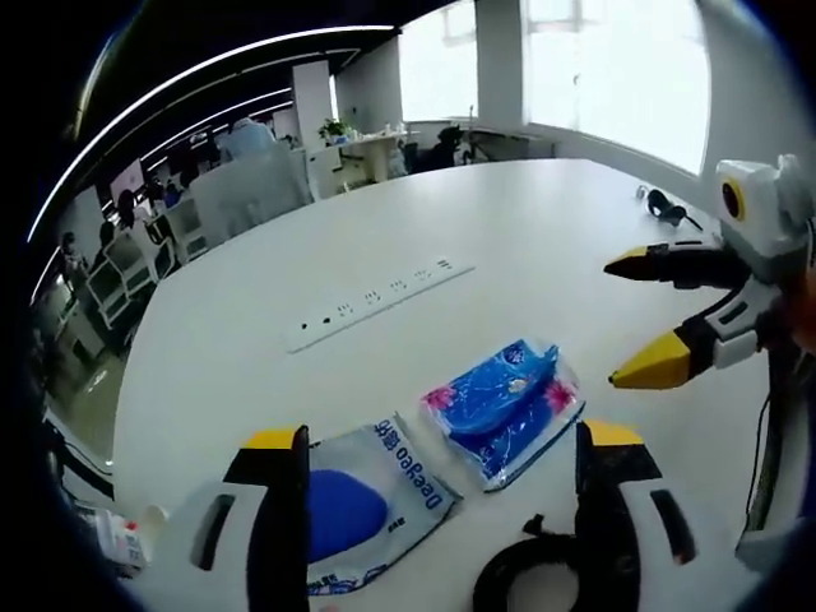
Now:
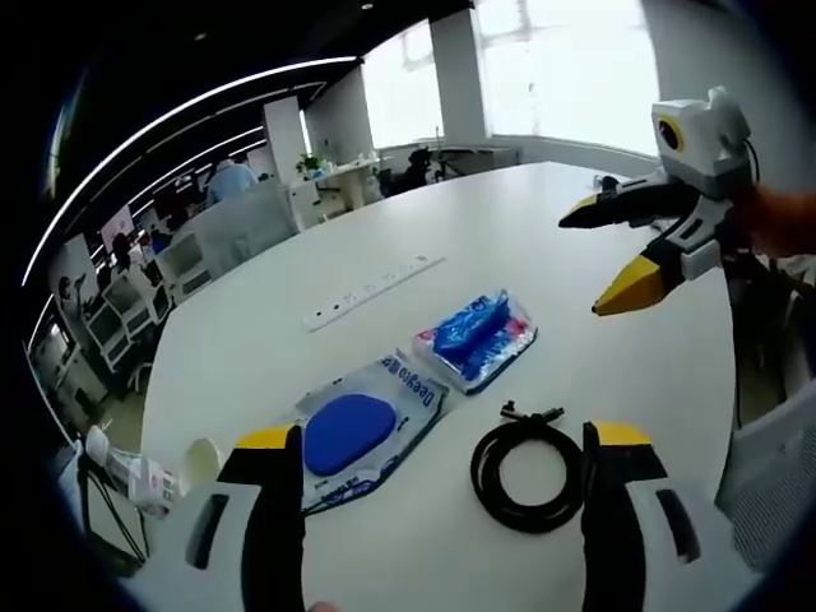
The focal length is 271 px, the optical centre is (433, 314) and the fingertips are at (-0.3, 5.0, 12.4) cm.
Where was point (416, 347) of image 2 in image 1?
[423, 413]
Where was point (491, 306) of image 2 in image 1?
[532, 364]
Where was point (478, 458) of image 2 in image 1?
[485, 582]
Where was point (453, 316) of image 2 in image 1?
[478, 367]
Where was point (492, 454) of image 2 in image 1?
[500, 582]
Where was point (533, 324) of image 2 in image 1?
[580, 394]
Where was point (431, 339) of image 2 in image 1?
[445, 411]
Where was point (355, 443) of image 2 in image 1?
[334, 533]
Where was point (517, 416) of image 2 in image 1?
[542, 534]
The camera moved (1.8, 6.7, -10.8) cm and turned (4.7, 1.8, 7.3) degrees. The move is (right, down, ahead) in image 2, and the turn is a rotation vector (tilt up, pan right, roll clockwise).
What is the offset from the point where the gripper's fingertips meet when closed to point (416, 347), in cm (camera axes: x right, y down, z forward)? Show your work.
Same point in image 1: (423, 413)
Lens distortion: small
With the camera's turn undone = (423, 413) rotated by (-4.7, -1.8, -7.3) degrees = (429, 440)
Disparity in y = 440 - 347 = 93 px
Pixels from centre = 440 - 314 = 126 px
Depth = (focal length * move down - pixels from centre * move ahead) / disparity = (271 * 6.7 - 126 * (-10.8)) / 93 = (1815.7 - (-1360.8)) / 93 = 3176.5 / 93 = 34.2 cm
Right of the camera = (x - centre x) * depth / focal length = (416 - 433) * 34.2 / 271 = -2.1 cm
Down from the camera = (y - centre y) * depth / focal length = (347 - 314) * 34.2 / 271 = 4.2 cm
Offset = (right, down, depth) - fingertips = (-2.1, 4.2, 34.2) - (-0.3, 5.0, 12.4) = (-1.8, -0.8, 21.8) cm
Between the fingers? no
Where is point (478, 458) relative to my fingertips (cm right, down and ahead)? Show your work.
Same point in image 1: (485, 582)
Lens distortion: too large to triangulate
Depth: about 21.3 cm
Right of the camera: about 4.0 cm
Down from the camera: about 12.8 cm
Offset = (right, down, depth) - fingertips = (4.0, 12.8, 21.3) - (-0.3, 5.0, 12.4) = (4.3, 7.8, 8.9) cm
Between the fingers? no
